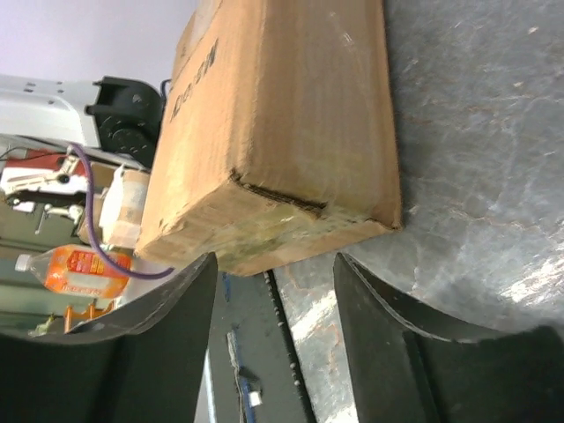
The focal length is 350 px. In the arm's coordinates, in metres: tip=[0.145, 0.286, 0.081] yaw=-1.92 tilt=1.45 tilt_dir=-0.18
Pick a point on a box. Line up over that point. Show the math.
Box: at (275, 169)
Going straight down, the gripper lands at: (386, 287)
Gap right in the picture ≈ 0.023 m, after correcting for the viewing angle (in raw pixels, the point is left of the landing spot)
Gap up in the picture ≈ 0.027 m
Picture right, in the arm's axes = (cos(yaw), sin(yaw)) = (cos(-1.92), sin(-1.92)) = (-0.342, -0.940)
Picture up, in the arm's axes = (-sin(yaw), cos(yaw)) = (0.940, -0.342)
Move = gap right · picture right + gap up · picture up = 0.023 · (-0.342, -0.940) + 0.027 · (0.940, -0.342) = (0.018, -0.031) m
Goal = tip + move = (0.145, 0.286) + (0.018, -0.031) = (0.163, 0.255) m
Distance to move = √(0.018² + (-0.031)²) = 0.036 m
Already lined up (within 0.02 m)? 0.036 ≥ 0.02, so no
